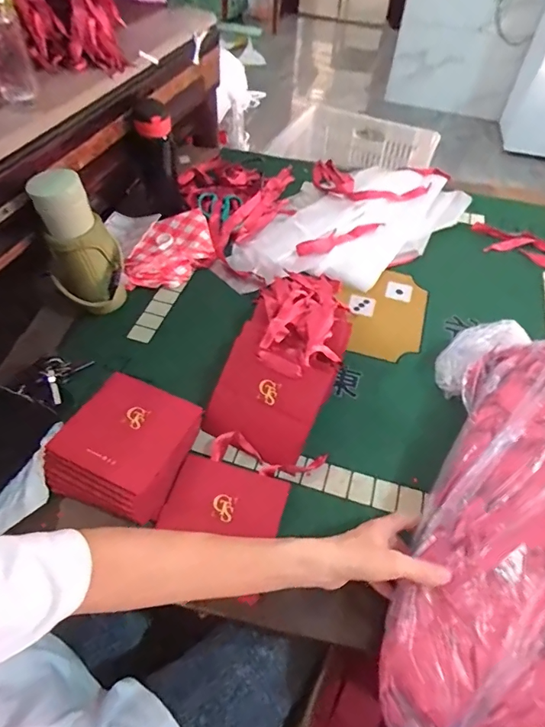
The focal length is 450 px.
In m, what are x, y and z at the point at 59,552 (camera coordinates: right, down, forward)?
(-0.165, 0.146, 0.345)

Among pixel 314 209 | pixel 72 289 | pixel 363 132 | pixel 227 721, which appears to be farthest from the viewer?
pixel 363 132

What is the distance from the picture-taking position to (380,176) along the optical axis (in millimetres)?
997

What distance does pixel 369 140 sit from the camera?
1.454 meters

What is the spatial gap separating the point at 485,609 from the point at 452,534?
2.70 inches

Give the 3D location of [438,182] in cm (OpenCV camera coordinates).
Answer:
(35.9, -39.2, 96.3)

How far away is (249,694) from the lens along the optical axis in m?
0.503

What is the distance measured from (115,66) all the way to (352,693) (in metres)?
1.110

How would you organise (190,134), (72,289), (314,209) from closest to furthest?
(72,289), (314,209), (190,134)

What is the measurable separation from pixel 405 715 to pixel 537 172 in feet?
7.333

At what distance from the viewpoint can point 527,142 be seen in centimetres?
196.1

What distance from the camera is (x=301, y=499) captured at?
56.6 centimetres

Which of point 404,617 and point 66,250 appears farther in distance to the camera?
point 66,250

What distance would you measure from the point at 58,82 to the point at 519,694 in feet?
3.028

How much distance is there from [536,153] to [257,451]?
6.940ft

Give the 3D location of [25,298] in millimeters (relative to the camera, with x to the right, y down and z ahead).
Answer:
(-384, -101, 692)

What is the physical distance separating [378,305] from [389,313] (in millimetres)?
27

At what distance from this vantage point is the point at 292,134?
4.388ft

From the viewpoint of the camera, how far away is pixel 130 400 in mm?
593

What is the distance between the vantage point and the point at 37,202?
1.900 ft

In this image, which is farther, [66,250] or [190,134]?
[190,134]

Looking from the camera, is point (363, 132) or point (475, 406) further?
point (363, 132)

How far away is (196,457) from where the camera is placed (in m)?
0.577
